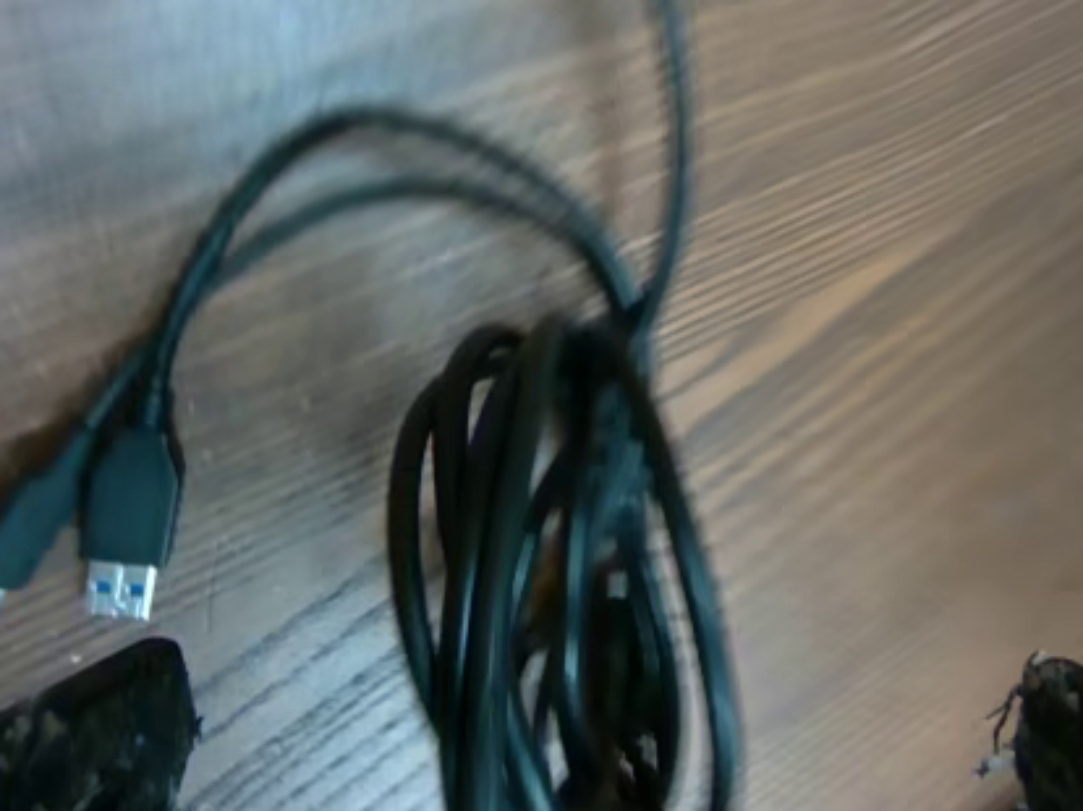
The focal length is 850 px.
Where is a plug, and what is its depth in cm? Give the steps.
Position in the image: (134, 487)
Edges: (85, 514), (172, 528)
Apparent size = √((172 - 85)² + (528 - 514)²) = 88 px
Actual size ≈ 1.6 cm
Distance from the camera = focal length · actual size / apparent size = 850 · 1.6 / 88 = 15.5 cm
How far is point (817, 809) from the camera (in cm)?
26.2
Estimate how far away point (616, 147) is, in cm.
19.6
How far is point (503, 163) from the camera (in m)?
0.19
